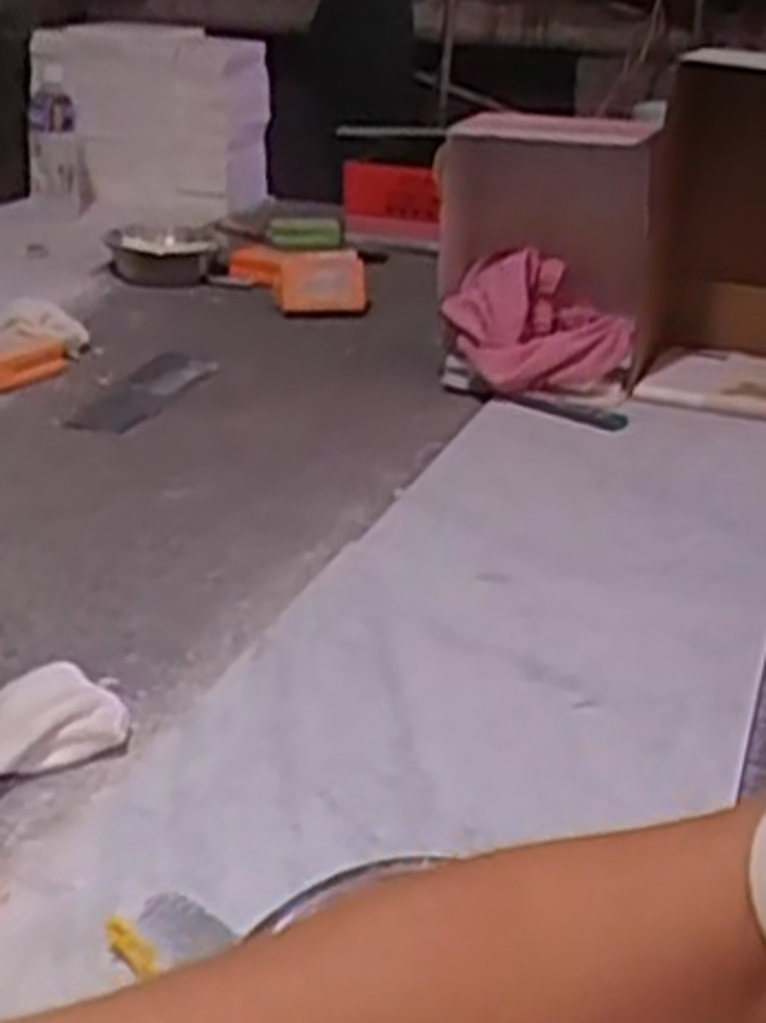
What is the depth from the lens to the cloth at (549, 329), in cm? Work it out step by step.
Edges: (445, 320), (633, 321)
Physical span across the line of sight ~ 18.2 cm
Span in pixels = sqrt((633 - 445)**2 + (321 - 320)**2) = 188 px
Focal length ~ 1400 px
Distance = focal length * physical span / span in pixels = 1400 * 18.2 / 188 = 135.5 cm
